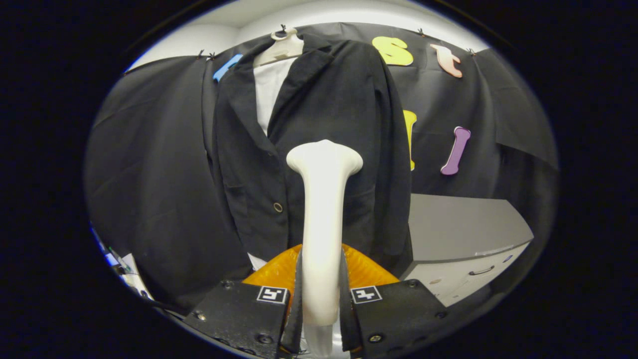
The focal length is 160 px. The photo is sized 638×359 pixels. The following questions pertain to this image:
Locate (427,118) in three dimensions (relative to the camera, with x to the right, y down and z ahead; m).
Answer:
(0.462, -0.321, 0.550)

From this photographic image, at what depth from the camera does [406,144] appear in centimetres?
22.6

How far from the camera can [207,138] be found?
2.468ft

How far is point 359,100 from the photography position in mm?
218

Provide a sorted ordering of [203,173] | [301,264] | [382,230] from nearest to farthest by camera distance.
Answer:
[301,264], [382,230], [203,173]

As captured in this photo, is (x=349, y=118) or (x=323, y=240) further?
(x=349, y=118)

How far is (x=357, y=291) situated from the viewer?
2.50 inches

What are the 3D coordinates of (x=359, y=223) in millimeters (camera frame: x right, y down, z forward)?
(60, 80, 259)

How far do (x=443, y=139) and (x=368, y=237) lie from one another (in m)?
0.661

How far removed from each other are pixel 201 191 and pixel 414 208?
1.077 meters

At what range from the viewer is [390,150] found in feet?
0.799

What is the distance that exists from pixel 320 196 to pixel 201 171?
0.981 meters

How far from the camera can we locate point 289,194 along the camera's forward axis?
274 millimetres

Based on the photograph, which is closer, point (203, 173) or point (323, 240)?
point (323, 240)

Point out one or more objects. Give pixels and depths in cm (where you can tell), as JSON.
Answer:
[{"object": "hanger", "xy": [281, 47]}, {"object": "jacket", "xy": [326, 99], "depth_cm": 22.9}, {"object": "grey cabinet", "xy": [463, 234]}, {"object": "steamer", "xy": [323, 209], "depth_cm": 12.7}]

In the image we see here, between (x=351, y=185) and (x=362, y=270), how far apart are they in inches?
6.52

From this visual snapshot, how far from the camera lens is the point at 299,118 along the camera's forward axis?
0.246m

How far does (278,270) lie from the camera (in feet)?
0.295
